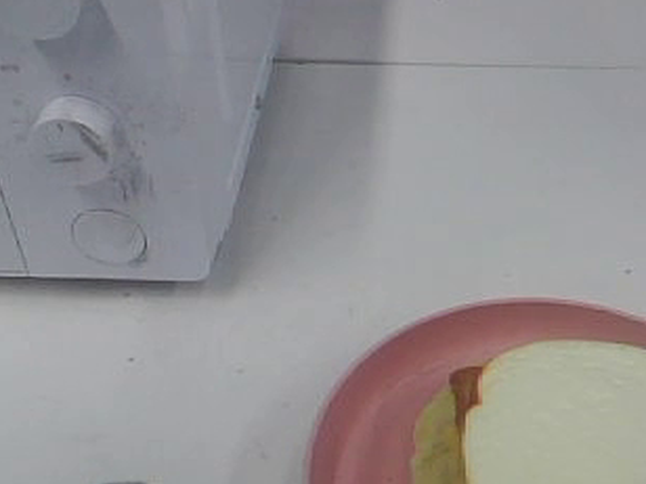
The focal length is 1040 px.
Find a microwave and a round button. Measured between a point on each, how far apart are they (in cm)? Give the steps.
Microwave: at (11, 22), depth ≈ 42.2 cm
Round button: at (110, 235), depth ≈ 51.9 cm
Difference across the image ≈ 8.2 cm
Depth difference = 51.9 - 42.2 = 9.7 cm
Distance = sqrt(difference across the image^2 + depth difference^2) = sqrt(8.2^2 + 9.7^2) = 12.7 cm
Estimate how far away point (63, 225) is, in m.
0.515
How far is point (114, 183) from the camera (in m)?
0.495
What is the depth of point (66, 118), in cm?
45.4
